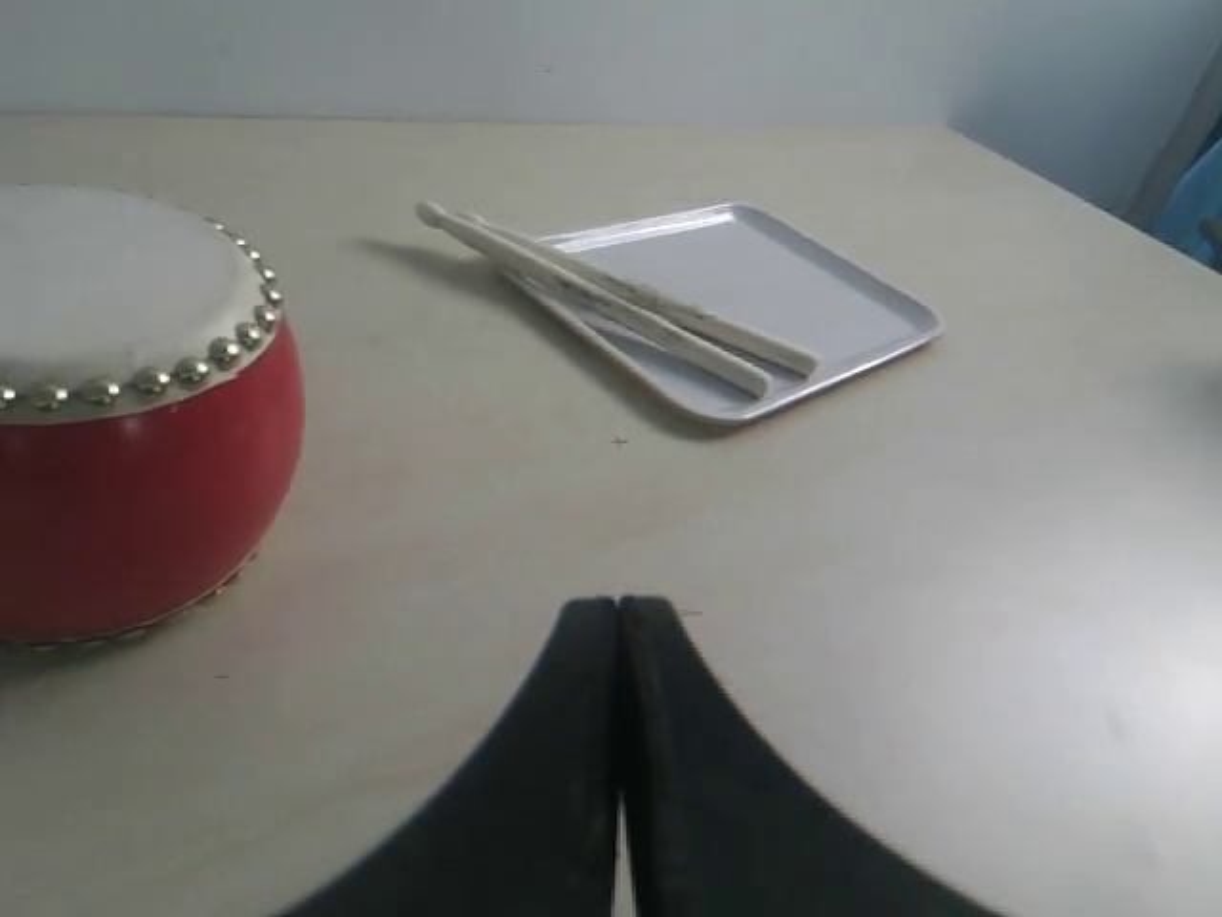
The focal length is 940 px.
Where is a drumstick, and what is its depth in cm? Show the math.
Pixel: (493, 247)
Endpoints: (416, 208), (768, 388)
Apparent span = √((768 - 416)² + (388 - 208)²) = 395 px
Actual span ≈ 22.8 cm
Depth = focal length · actual span / apparent span = 940 · 22.8 / 395 = 54.3 cm
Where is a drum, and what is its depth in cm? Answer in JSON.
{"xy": [149, 373], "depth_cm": 25.3}
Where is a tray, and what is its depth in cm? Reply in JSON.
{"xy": [728, 258], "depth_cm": 64.8}
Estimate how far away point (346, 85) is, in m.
0.673
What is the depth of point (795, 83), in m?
0.913
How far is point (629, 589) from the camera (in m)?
0.371
